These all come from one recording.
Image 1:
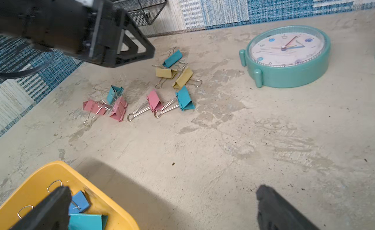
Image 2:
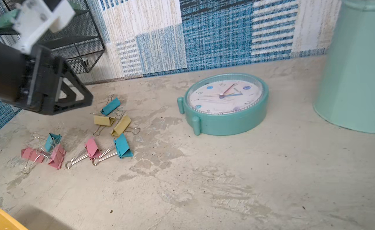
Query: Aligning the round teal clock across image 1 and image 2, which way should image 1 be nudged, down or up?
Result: down
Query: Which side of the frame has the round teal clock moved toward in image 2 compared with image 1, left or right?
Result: left
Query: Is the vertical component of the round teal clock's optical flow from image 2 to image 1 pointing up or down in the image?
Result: up
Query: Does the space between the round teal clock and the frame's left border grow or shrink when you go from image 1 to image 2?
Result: shrink
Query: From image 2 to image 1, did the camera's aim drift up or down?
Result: down
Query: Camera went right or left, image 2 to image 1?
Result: left
